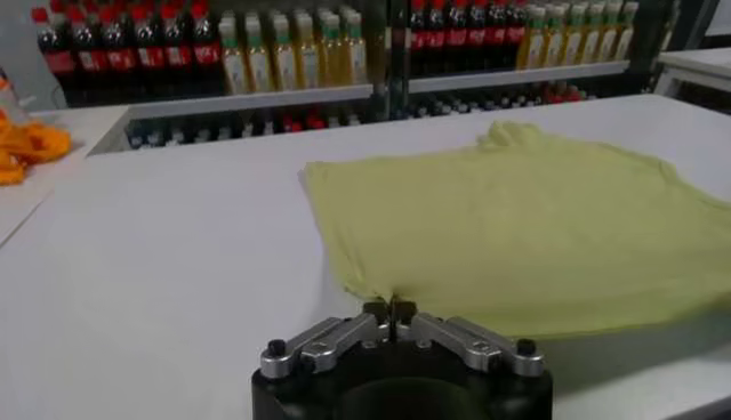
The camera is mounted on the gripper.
If you measured from the camera, would the shirt near (x=525, y=216) or the spot at pixel (x=247, y=301) be closer? Answer in a sentence.
Between the shirt near (x=525, y=216) and the spot at pixel (x=247, y=301), the one that comes first in depth is the spot at pixel (x=247, y=301).
If you measured from the camera, would the spot at pixel (x=294, y=257) or the spot at pixel (x=135, y=59) be closer? Answer in a sentence.
Between the spot at pixel (x=294, y=257) and the spot at pixel (x=135, y=59), the one that comes first in depth is the spot at pixel (x=294, y=257).
If you measured from the camera, would the spot at pixel (x=14, y=137) or the spot at pixel (x=250, y=94) be closer? Answer in a sentence.
Between the spot at pixel (x=14, y=137) and the spot at pixel (x=250, y=94), the one that comes first in depth is the spot at pixel (x=14, y=137).
what depth is the spot at pixel (x=287, y=313) at
(Unit: inches) No need to be exact. Answer in a sentence.
The camera sees the spot at pixel (x=287, y=313) at a depth of 14 in.
Please compute the straight-line distance between the shirt near (x=525, y=216) and the spot at pixel (x=247, y=301). (Unit: inches) No need to be exact. Answer in a sentence.
In the real scene, the shirt near (x=525, y=216) and the spot at pixel (x=247, y=301) are separated by 13 in, point to point.
So how far away from us is the spot at pixel (x=588, y=268) in this picture? (Unit: inches) No need to be exact. Answer in a sentence.
The spot at pixel (x=588, y=268) is at a depth of 15 in.
How far are the spot at pixel (x=294, y=257) and the spot at pixel (x=250, y=94) from each other? (Unit: inches) No need to be exact. Answer in a sentence.
The distance from the spot at pixel (x=294, y=257) to the spot at pixel (x=250, y=94) is 33 in.
Estimate the true distance between the spot at pixel (x=588, y=268) and the spot at pixel (x=135, y=59). (Unit: inches) No need to be exact. Answer in a sentence.
The spot at pixel (x=588, y=268) and the spot at pixel (x=135, y=59) sit about 45 in from each other.
